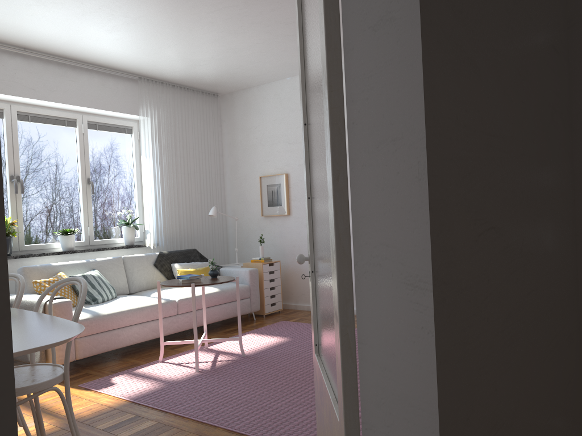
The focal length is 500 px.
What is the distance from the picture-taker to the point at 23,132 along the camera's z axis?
5.10 m

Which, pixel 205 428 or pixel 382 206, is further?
pixel 205 428

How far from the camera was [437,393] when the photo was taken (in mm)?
569

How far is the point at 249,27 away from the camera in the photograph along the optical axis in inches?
180

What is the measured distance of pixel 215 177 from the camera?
6764 mm

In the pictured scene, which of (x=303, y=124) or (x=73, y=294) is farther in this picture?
(x=73, y=294)

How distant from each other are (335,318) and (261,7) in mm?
4012

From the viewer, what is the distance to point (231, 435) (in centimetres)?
272

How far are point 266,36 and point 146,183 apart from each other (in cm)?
224

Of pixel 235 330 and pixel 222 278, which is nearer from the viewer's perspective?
pixel 222 278

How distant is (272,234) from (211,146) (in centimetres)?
145

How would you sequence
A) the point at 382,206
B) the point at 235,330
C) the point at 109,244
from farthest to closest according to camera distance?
the point at 109,244 > the point at 235,330 > the point at 382,206

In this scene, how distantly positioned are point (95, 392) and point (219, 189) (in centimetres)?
370

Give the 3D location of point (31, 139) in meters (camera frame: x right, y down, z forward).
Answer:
(-2.66, -0.89, 5.16)

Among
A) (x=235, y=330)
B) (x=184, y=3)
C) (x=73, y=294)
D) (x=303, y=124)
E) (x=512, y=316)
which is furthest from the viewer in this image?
(x=235, y=330)

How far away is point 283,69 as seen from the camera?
592 centimetres

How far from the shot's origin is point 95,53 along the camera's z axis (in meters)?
5.07

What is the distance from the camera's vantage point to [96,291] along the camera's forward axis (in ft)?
15.1

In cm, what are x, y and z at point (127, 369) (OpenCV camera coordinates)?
(-132, 115, 407)

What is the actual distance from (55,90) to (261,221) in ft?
9.32

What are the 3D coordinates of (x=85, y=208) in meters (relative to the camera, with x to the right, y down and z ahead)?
(-2.27, -0.21, 5.57)

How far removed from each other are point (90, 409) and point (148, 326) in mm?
1365

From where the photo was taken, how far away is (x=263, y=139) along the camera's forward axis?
6569 millimetres
